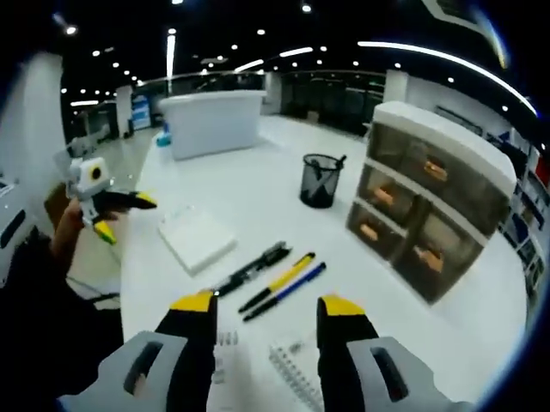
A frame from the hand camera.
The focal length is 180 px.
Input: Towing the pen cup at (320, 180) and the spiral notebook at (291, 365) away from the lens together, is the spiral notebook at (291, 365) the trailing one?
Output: Yes.
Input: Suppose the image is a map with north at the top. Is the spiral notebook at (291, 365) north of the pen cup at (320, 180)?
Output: No.
